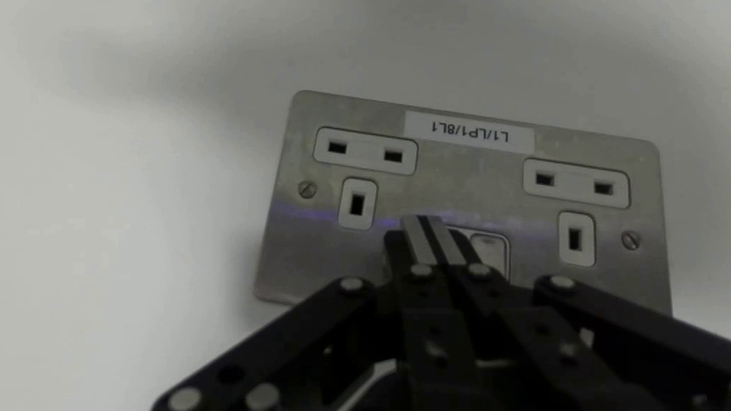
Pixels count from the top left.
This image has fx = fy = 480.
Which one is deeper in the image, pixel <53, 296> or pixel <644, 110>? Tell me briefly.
Farther: pixel <644, 110>
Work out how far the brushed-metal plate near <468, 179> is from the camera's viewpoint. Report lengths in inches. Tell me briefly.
It's about 7.5 inches away.
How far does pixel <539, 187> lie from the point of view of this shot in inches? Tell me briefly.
Around 7.5 inches.
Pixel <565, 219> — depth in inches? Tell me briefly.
The depth is 7.4 inches.
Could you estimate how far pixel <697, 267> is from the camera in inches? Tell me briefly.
It's roughly 7.4 inches from the lens.
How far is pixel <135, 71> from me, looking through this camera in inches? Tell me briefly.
It's roughly 7.7 inches from the lens.
